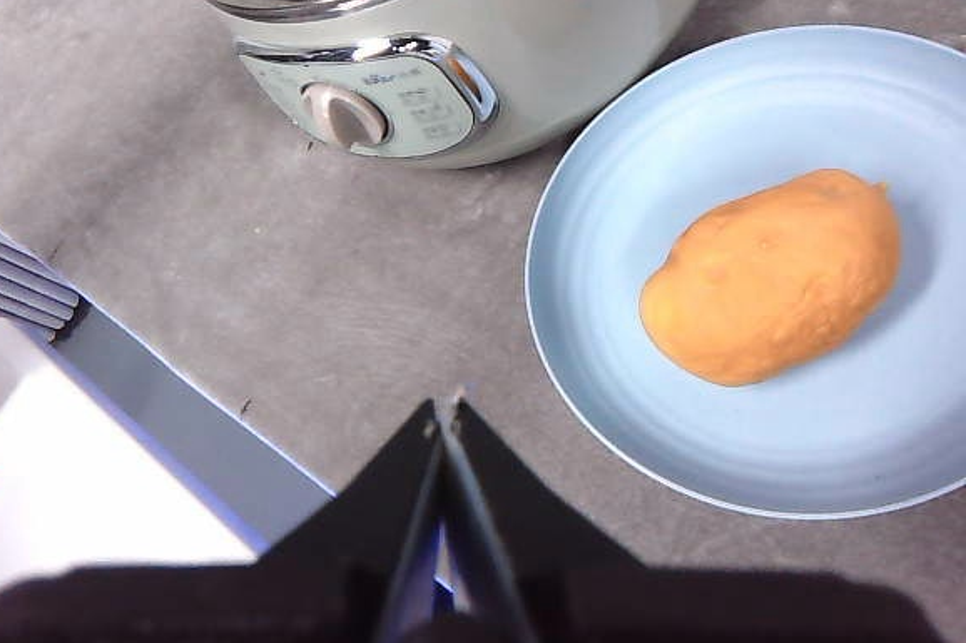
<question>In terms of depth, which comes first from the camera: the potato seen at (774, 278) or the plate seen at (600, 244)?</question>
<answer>the potato</answer>
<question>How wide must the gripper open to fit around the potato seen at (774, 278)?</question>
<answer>6.1 centimetres</answer>
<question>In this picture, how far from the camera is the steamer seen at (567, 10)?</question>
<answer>29.4 centimetres</answer>
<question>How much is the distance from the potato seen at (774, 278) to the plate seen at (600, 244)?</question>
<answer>9.7 centimetres</answer>
